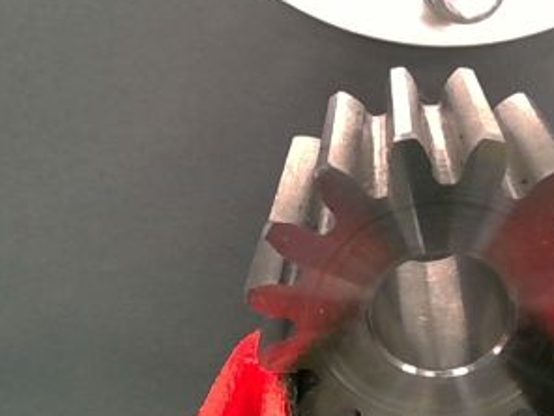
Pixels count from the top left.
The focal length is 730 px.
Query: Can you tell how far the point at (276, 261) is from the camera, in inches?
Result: 3.1 inches
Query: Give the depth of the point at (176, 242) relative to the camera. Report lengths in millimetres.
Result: 192 millimetres
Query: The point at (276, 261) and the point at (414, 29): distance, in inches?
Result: 3.7 inches
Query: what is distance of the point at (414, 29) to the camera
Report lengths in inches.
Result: 6.2 inches
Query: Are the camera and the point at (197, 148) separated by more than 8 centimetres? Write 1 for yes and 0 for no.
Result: 1
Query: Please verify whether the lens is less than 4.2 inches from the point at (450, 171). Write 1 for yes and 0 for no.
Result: 1
